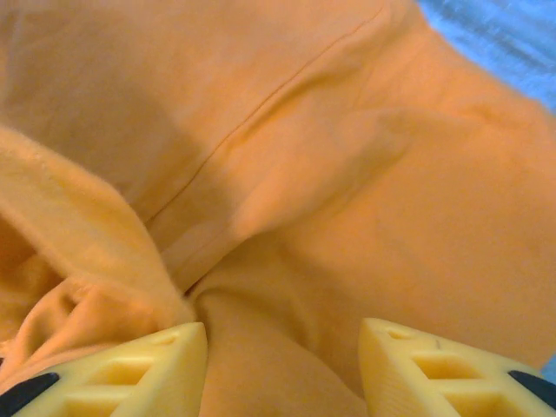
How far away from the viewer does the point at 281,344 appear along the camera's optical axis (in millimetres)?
164

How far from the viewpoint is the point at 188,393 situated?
79mm

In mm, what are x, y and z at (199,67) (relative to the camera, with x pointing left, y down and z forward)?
(61, -108, 258)

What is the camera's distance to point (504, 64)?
28.6 centimetres

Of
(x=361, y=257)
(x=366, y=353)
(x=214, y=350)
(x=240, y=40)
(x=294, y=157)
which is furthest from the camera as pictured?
(x=240, y=40)

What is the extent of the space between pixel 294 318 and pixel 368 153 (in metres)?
0.125

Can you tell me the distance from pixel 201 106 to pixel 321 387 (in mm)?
195

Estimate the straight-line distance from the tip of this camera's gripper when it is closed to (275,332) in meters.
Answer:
0.081

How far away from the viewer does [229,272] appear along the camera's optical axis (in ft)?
0.616

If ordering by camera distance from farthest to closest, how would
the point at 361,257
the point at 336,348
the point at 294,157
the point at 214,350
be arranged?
the point at 294,157, the point at 361,257, the point at 336,348, the point at 214,350

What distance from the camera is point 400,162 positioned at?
23.8 cm

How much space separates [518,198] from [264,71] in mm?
206

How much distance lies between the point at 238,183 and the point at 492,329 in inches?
6.92

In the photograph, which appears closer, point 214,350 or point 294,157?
point 214,350

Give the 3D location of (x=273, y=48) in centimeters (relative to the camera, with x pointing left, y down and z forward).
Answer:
(0.5, -13.0, 27.2)

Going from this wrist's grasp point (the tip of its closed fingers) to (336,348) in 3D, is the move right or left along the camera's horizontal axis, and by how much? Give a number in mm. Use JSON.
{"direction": "right", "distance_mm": 30}

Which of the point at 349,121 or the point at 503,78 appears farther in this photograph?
the point at 503,78

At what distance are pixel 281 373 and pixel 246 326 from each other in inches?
1.13

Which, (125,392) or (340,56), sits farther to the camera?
(340,56)

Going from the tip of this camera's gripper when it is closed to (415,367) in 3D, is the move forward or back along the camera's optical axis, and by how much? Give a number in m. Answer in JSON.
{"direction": "back", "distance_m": 0.027}

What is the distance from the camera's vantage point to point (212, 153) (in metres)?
0.227

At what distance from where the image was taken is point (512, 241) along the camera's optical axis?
0.221 metres

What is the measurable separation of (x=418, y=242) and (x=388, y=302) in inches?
1.78

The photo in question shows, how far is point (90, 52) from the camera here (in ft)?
0.841

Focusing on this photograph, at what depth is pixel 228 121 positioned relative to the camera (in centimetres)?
24.1

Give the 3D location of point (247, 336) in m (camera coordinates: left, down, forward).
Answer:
(0.015, 0.061, 0.163)

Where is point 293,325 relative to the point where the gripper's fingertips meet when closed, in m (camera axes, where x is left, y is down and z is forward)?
(-0.006, 0.027, 0.088)
